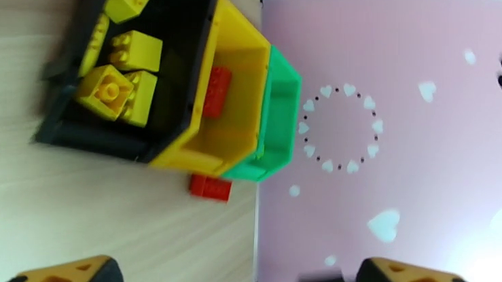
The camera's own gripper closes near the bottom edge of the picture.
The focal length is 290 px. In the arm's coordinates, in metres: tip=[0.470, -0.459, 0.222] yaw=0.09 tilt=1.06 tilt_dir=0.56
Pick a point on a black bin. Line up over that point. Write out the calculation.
Black bin: pixel (98, 137)
Spot straight below the gripper: (38, 184)
Gap right in the image: about 0.045 m
Gap up in the image: about 0.039 m
Image right, in the arm's axes = (cos(yaw), sin(yaw)) = (cos(0.09), sin(0.09)) = (0.996, 0.090)
Image up, in the arm's axes = (-sin(yaw), cos(yaw)) = (-0.090, 0.996)
Move = gap right * image right + gap up * image up = 0.045 * (0.996, 0.090) + 0.039 * (-0.090, 0.996) = (0.041, 0.043) m
New position = tip + move = (0.470, -0.459) + (0.041, 0.043) = (0.511, -0.416) m
Length of the move = sqrt(0.041^2 + 0.043^2) = 0.059 m
Lined up already (within 0.02 m)? 0.059 >= 0.02, so no
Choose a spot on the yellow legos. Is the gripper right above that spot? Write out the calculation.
Yellow legos: pixel (137, 50)
Spot straight below the gripper: (38, 184)
Gap right in the image: about 0.087 m
Gap up in the image: about 0.116 m
Image right, in the arm's axes = (cos(yaw), sin(yaw)) = (cos(0.09), sin(0.09)) = (0.996, 0.090)
Image up, in the arm's axes = (-sin(yaw), cos(yaw)) = (-0.090, 0.996)
Move = gap right * image right + gap up * image up = 0.087 * (0.996, 0.090) + 0.116 * (-0.090, 0.996) = (0.076, 0.123) m
New position = tip + move = (0.470, -0.459) + (0.076, 0.123) = (0.546, -0.336) m
Length of the move = sqrt(0.076^2 + 0.123^2) = 0.145 m
Lined up (within 0.02 m)? 0.145 >= 0.02, so no
